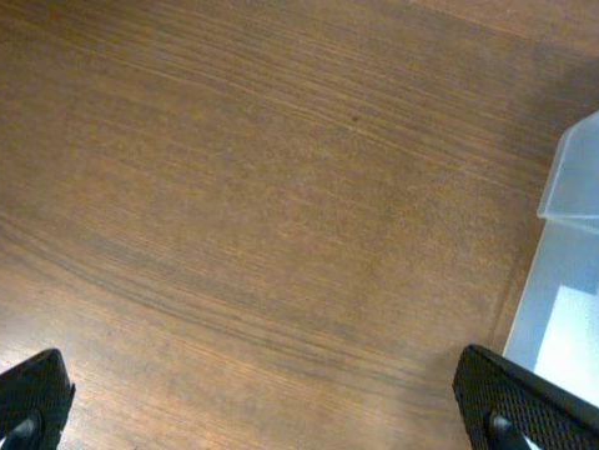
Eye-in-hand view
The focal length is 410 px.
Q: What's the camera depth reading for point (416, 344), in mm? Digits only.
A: 287
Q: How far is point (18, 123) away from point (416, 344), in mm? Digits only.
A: 335
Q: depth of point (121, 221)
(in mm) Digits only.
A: 288
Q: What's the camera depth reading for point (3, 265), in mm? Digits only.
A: 285
